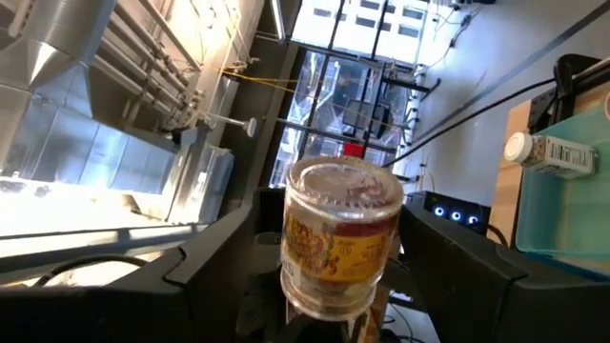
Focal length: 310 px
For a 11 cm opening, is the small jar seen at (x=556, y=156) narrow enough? Yes.
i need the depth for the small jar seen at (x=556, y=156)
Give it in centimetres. 43.2
